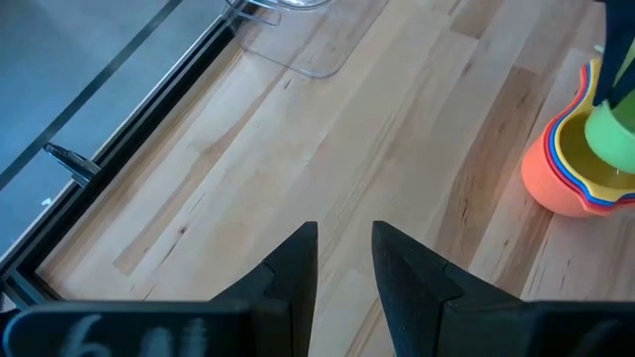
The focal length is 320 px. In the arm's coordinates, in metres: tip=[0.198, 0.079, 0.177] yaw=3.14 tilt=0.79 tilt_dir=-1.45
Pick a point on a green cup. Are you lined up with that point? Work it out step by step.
Green cup: at (609, 128)
Going straight down, the gripper lands at: (360, 294)
Error right in the picture: about 0.169 m
Error up in the picture: about 0.088 m
Picture right, in the arm's axes = (cos(yaw), sin(yaw)) = (cos(3.14), sin(3.14)) = (-1.000, 0.002)
Picture up, in the arm's axes = (-sin(yaw), cos(yaw)) = (-0.002, -1.000)
Move = error right * picture right + error up * picture up = 0.169 * (-1.000, 0.002) + 0.088 * (-0.002, -1.000) = (-0.169, -0.088) m
Target = tip + move = (0.198, 0.079) + (-0.169, -0.088) = (0.029, -0.009) m
Length of the move = sqrt((-0.169)^2 + (-0.088)^2) = 0.191 m
Lined up (within 0.02 m)? 0.191 >= 0.02, so no
